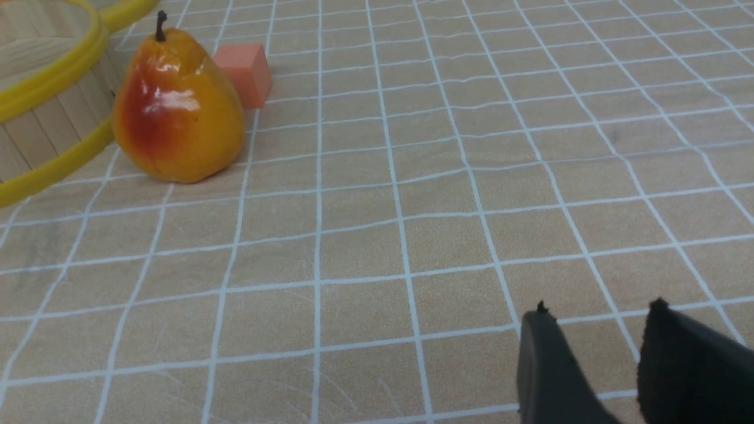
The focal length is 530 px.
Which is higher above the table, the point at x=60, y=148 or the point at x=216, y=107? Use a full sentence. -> Of the point at x=60, y=148 and the point at x=216, y=107, the point at x=216, y=107 is higher.
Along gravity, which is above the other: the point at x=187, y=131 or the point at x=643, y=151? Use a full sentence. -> The one that's higher is the point at x=187, y=131.
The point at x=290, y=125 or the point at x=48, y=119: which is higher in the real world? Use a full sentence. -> The one that's higher is the point at x=48, y=119.
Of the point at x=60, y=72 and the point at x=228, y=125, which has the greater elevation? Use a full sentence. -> The one that's higher is the point at x=60, y=72.
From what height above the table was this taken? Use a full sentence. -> The camera is 8.3 inches above the table.
